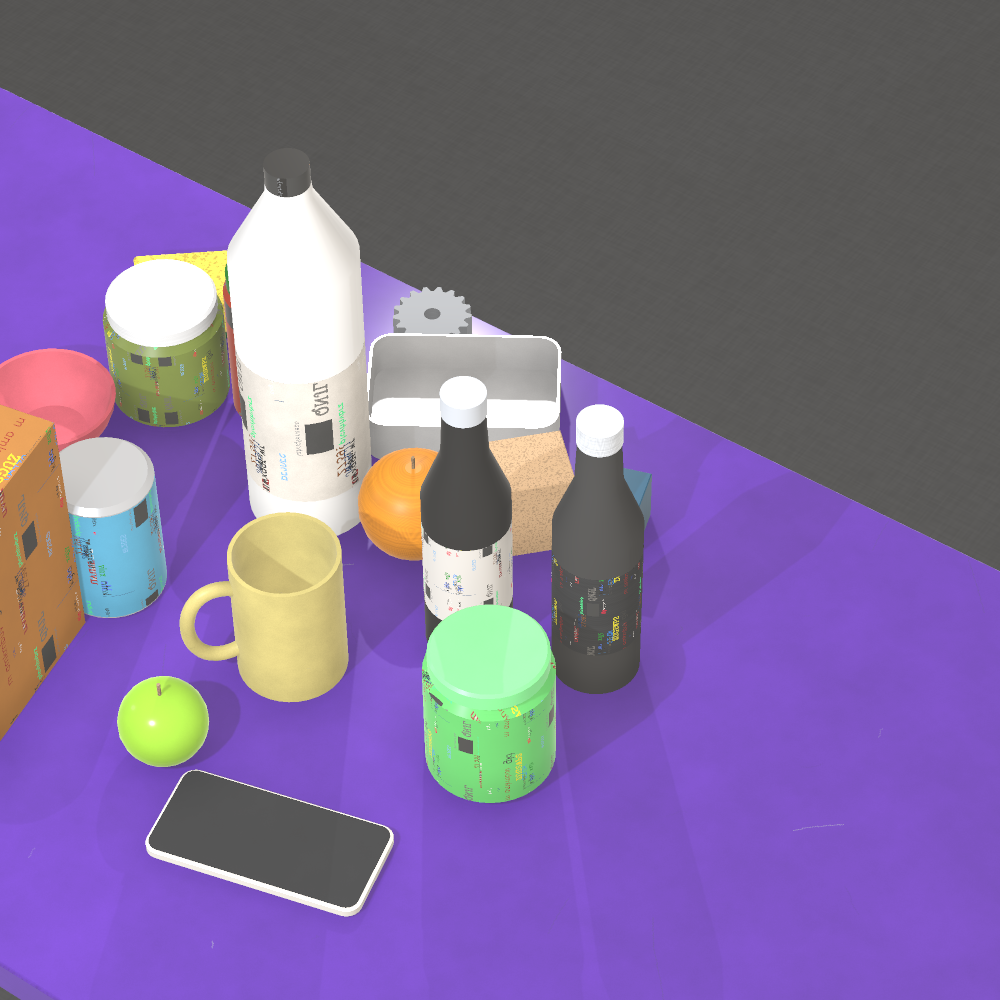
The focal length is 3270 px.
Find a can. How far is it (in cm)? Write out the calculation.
Location: (114, 525)
Opposite edges: (102, 437), (130, 614)
Size in the image = sqrt((130 - 102)**2 + (614 - 437)**2) = 179 px
Real size ~ 12.5 cm
Depth = focal length * real size / size in the image = 3270 * 12.5 / 179 = 228.4 cm
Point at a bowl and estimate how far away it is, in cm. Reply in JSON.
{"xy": [60, 391], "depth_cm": 238.6}
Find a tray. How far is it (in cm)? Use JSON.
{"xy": [441, 357], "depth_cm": 240.2}
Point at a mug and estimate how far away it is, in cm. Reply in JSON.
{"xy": [280, 608], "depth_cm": 212.7}
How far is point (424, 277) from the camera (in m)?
3.388
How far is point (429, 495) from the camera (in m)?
2.122
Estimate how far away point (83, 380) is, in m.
2.379
